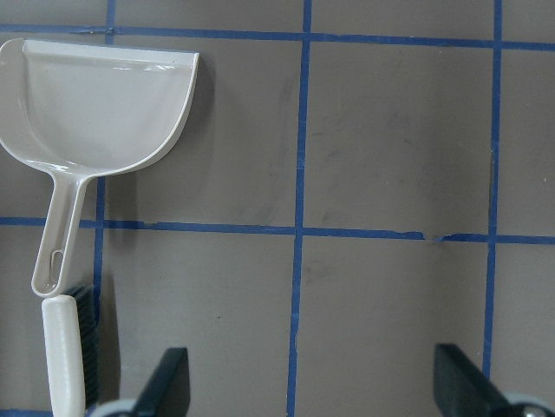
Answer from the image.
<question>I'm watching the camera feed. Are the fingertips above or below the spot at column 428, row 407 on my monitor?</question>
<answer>Above.</answer>
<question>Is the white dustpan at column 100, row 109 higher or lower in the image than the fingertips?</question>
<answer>Higher.</answer>
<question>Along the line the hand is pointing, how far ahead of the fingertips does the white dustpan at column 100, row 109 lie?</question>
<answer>342 mm.</answer>
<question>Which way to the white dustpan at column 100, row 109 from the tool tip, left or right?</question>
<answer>Left.</answer>
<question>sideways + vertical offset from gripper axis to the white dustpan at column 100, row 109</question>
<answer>Left 231 mm and up 148 mm.</answer>
